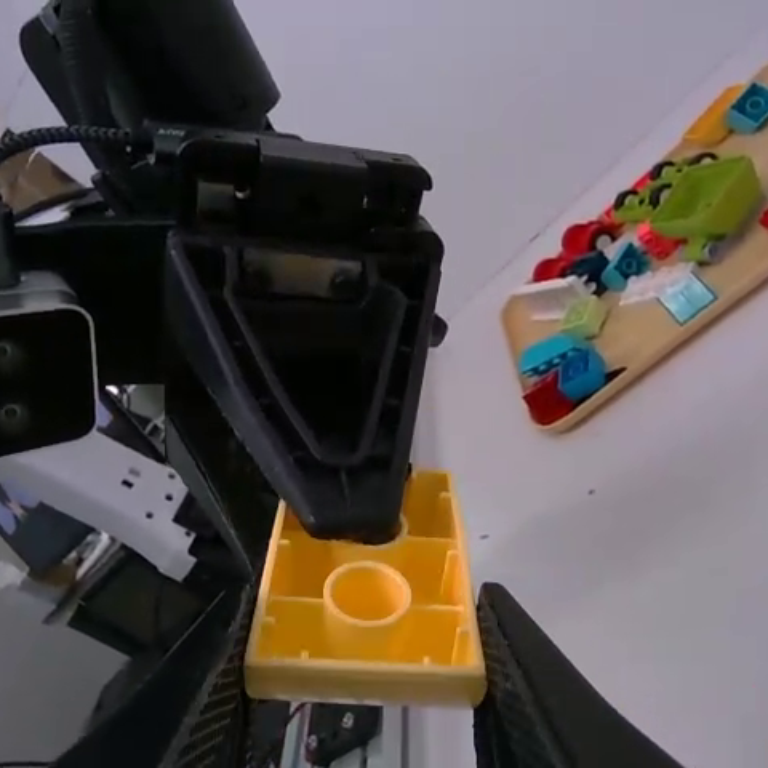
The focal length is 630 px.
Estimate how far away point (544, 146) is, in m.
0.761
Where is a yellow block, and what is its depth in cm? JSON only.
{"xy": [370, 624], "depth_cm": 8.6}
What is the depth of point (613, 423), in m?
0.485
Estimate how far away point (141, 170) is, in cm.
17.9
